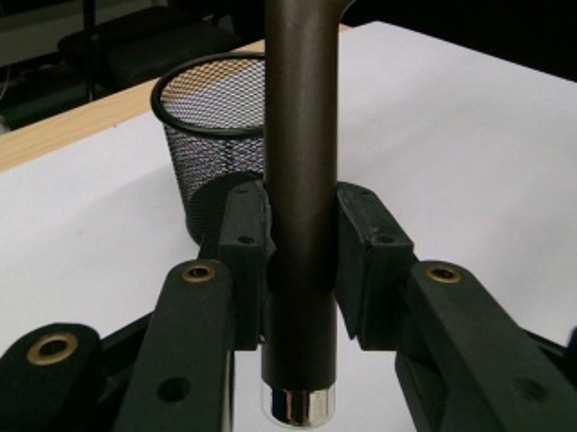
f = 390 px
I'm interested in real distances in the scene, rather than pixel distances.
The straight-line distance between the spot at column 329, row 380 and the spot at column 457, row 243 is 20.1 centimeters.
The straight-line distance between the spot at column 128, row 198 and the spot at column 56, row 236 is 5.5 centimeters.
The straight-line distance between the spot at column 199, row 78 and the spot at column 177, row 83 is 1.7 centimeters.
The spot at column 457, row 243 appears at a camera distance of 26.3 centimeters.
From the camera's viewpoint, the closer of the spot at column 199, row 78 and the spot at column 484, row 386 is the spot at column 484, row 386.
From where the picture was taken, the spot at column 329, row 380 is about 9.1 centimeters away.
